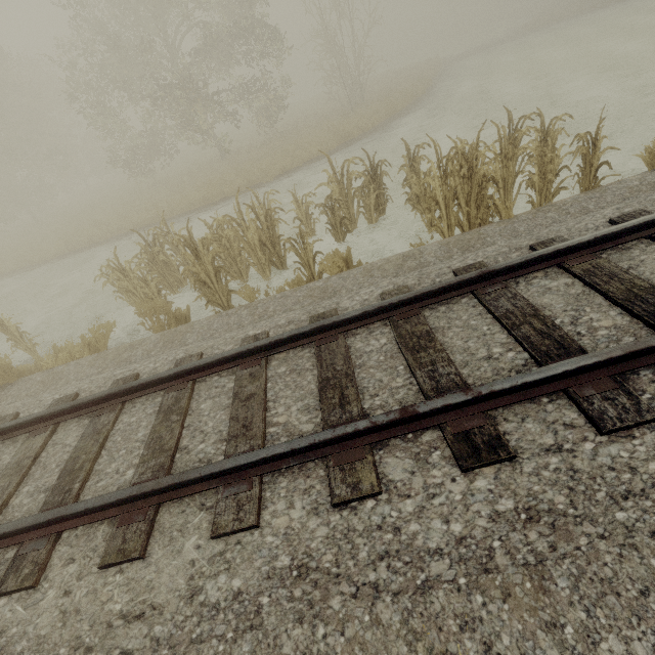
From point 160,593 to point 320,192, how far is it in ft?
38.9

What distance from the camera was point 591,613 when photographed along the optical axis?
1794 millimetres

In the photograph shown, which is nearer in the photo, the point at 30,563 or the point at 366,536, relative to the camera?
the point at 366,536

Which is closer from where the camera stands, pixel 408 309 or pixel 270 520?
pixel 270 520

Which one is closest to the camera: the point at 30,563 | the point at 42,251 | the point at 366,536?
the point at 366,536

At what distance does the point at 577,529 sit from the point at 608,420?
792 mm

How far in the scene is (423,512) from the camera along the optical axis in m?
2.29

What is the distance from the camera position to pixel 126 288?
24.7 ft

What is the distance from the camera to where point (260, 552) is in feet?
7.88

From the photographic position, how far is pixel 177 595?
2.38 meters

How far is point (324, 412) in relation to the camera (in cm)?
312

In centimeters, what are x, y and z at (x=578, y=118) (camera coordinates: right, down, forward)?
(764, -637, 996)

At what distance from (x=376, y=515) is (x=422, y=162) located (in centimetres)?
1169

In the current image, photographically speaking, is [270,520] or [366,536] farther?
[270,520]

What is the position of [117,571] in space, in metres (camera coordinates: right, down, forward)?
(-1.68, 1.95, 2.62)

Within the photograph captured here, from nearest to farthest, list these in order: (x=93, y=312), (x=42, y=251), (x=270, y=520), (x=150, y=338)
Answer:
1. (x=270, y=520)
2. (x=150, y=338)
3. (x=93, y=312)
4. (x=42, y=251)

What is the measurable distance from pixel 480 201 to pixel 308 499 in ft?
19.1

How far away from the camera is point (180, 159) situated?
34500 mm

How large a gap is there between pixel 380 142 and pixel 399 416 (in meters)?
15.5

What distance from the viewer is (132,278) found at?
739 centimetres

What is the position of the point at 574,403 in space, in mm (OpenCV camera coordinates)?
(1899, 586, 2516)

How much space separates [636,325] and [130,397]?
18.1ft

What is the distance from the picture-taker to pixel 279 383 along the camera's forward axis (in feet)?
12.1
